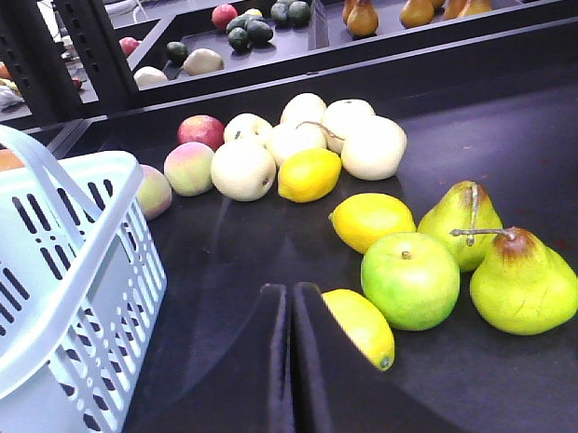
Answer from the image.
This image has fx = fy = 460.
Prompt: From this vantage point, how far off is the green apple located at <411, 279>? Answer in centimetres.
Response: 36.0

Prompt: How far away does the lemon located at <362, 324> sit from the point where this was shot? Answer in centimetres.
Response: 35.4

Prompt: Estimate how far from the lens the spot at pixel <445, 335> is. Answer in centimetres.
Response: 38.9

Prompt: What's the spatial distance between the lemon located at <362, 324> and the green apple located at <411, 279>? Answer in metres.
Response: 0.052

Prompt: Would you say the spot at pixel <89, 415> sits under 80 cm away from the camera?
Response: Yes

